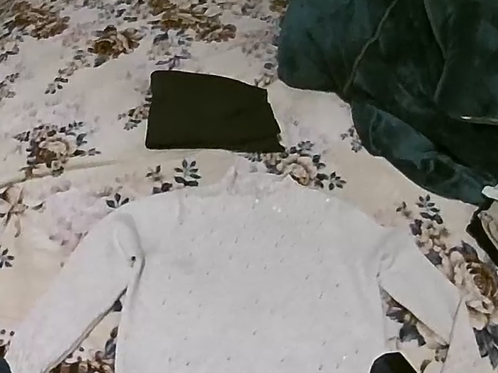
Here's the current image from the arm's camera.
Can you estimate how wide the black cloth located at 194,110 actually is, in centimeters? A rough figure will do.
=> Around 31 centimeters, I'd say.
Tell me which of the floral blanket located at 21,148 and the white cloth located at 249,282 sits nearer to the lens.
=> That's the white cloth.
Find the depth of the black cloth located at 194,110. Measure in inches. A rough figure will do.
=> It's about 41 inches away.
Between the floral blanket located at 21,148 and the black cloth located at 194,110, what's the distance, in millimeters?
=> My estimate is 437 millimeters.
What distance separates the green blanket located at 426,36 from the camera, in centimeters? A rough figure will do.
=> Looks like 97 centimeters.
